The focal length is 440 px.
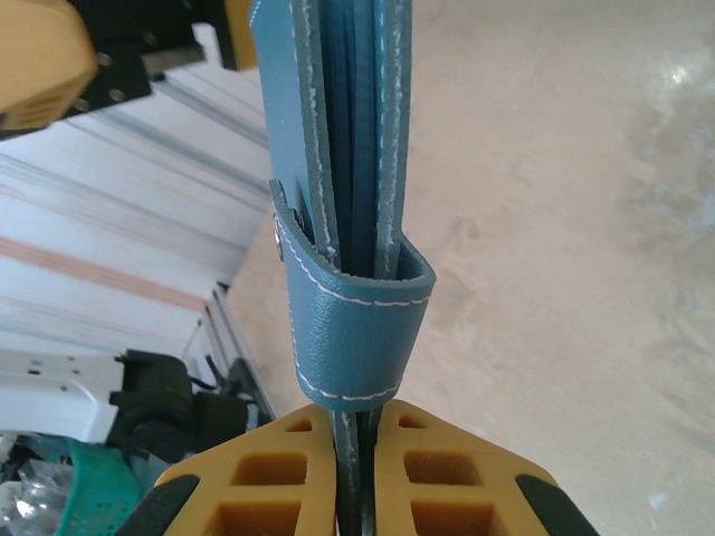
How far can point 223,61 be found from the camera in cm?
22.0

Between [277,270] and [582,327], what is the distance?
406 millimetres

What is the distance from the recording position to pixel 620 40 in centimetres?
27.8

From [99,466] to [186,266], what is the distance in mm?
310

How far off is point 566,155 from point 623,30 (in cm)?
8.7

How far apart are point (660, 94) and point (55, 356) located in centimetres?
49.0

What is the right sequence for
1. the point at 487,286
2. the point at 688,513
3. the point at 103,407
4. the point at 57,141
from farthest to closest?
the point at 57,141
the point at 103,407
the point at 487,286
the point at 688,513

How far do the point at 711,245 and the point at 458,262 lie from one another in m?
0.152

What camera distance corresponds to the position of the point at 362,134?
0.063m

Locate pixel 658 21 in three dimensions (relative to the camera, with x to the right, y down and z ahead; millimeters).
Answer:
(182, -146, 262)

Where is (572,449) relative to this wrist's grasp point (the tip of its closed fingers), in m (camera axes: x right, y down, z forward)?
(0.110, 0.060, 0.128)

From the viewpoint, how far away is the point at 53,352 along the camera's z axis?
0.672 metres

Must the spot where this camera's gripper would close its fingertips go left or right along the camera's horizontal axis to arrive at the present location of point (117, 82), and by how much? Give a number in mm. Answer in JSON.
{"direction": "left", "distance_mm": 105}

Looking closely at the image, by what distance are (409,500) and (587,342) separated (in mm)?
211

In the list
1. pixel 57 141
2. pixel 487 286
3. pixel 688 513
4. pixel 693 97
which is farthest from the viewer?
pixel 57 141

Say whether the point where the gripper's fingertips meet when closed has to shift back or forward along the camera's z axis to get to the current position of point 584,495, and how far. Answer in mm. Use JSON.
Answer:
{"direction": "forward", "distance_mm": 117}

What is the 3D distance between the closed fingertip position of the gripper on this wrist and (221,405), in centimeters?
39.9

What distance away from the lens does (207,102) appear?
2.094 ft

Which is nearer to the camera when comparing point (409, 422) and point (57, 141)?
point (409, 422)

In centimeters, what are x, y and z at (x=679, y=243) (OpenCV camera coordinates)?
(15.9, -1.0, 21.4)

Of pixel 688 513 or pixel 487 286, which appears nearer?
pixel 688 513

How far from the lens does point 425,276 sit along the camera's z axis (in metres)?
0.061

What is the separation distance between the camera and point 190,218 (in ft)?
2.263

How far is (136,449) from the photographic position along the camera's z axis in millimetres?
398

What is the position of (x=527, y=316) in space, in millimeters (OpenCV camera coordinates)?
(105, 31, 267)

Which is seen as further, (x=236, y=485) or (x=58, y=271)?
(x=58, y=271)

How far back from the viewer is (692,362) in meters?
0.195
